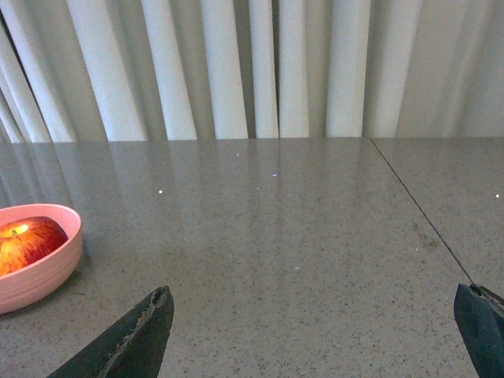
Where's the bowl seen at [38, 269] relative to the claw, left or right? left
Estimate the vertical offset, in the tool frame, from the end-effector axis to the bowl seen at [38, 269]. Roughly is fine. down 11 centimetres
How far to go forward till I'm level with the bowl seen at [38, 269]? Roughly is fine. 14 centimetres
